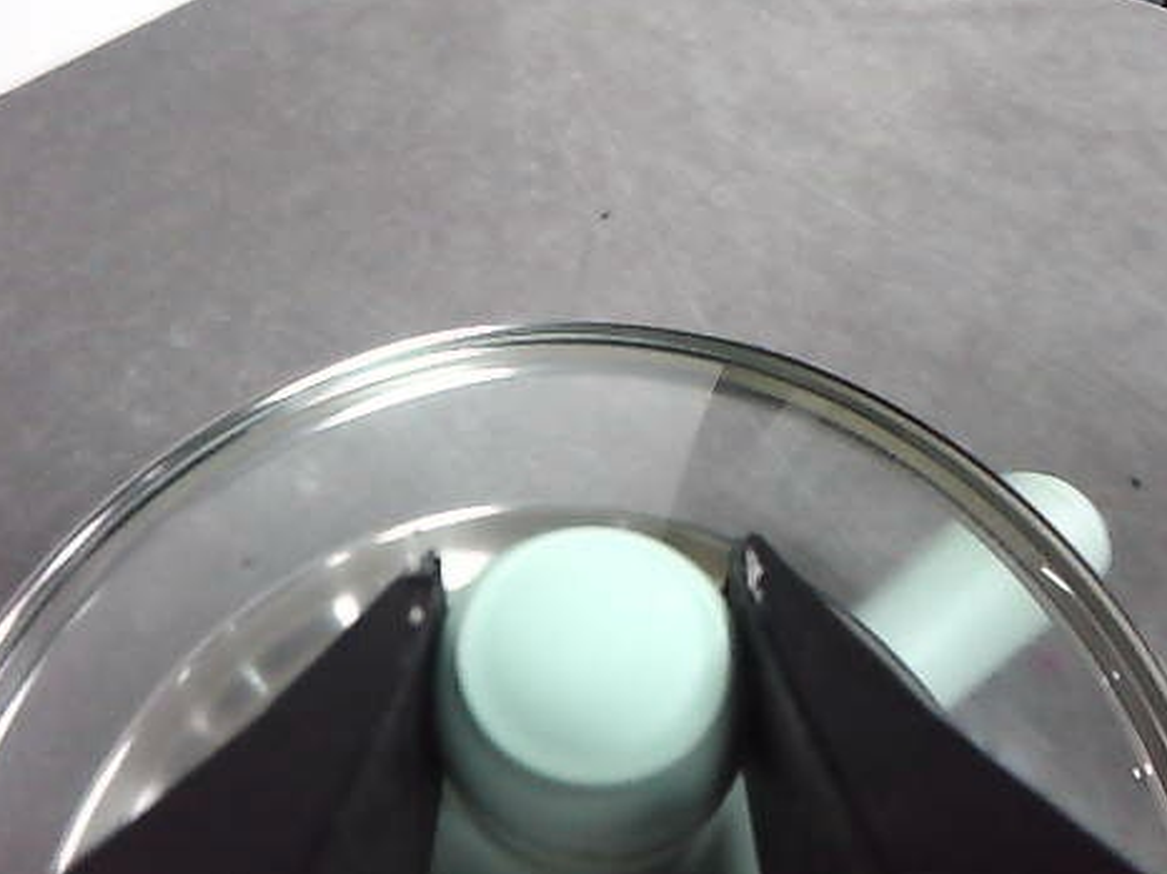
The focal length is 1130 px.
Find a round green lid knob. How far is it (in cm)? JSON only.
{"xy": [584, 679], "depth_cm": 9.7}
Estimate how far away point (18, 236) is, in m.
0.49
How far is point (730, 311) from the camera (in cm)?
48.3
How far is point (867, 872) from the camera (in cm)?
7.4
